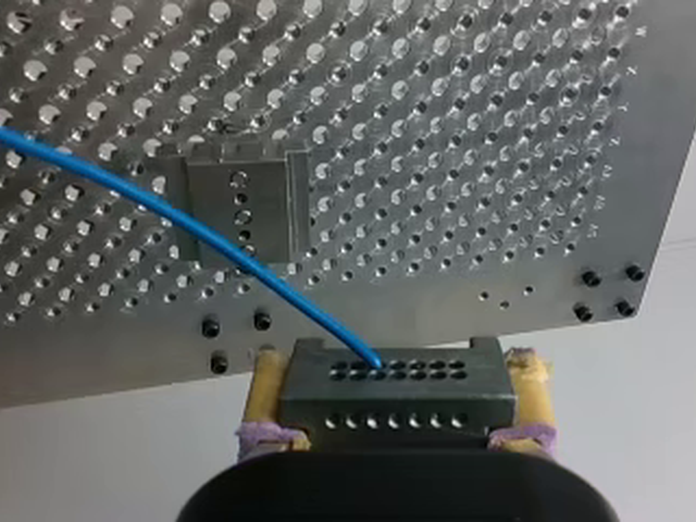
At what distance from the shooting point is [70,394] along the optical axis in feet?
1.31

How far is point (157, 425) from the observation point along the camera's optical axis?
0.46 meters

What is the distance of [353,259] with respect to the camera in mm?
380

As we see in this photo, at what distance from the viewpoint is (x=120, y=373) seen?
0.40 metres

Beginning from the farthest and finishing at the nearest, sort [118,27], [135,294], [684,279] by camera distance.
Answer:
[684,279], [135,294], [118,27]

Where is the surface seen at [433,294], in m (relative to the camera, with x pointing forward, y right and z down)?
(0.408, 0.054, 0.021)

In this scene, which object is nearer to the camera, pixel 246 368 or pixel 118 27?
pixel 118 27

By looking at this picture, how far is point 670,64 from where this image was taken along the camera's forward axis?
0.34 m

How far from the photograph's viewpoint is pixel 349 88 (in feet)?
1.05

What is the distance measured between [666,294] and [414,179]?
1.993 feet

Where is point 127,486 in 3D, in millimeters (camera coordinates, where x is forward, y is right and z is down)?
(460, -152, 155)

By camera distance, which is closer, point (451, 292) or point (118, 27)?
point (118, 27)

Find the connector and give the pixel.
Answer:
(396, 403)

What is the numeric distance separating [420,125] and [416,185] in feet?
0.12

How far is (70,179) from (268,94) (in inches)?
4.03

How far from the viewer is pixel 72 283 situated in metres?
0.36

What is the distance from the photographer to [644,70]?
0.34 m

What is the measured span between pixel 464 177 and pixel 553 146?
0.05 m
